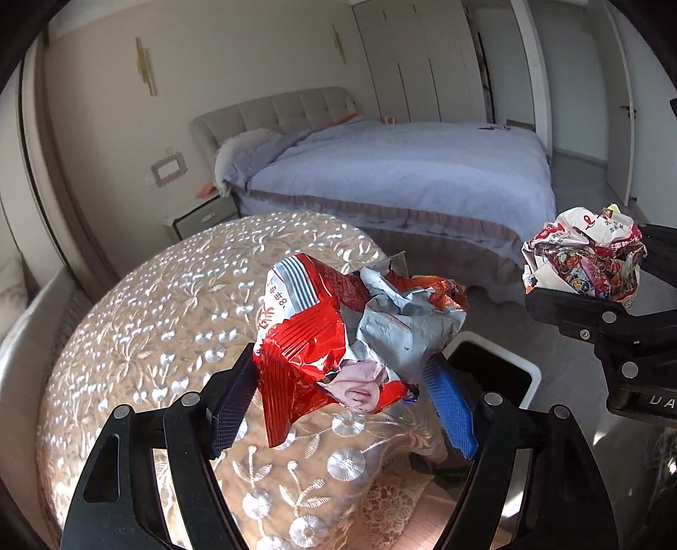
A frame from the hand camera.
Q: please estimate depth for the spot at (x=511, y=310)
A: Roughly 0.81 meters
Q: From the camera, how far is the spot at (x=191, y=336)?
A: Roughly 0.28 meters
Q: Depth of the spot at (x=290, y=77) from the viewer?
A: Roughly 1.92 meters
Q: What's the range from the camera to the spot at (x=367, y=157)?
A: Roughly 1.01 meters
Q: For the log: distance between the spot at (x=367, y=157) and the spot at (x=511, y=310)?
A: Roughly 0.85 meters
